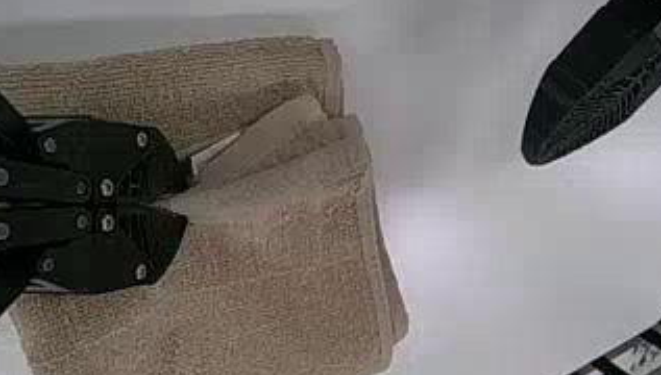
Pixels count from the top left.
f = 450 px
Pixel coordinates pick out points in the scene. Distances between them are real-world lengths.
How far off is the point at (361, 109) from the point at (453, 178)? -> 96mm
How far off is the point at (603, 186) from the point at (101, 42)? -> 420mm
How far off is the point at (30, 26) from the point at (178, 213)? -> 99mm
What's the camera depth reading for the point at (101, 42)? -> 205mm
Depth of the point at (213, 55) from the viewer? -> 219mm
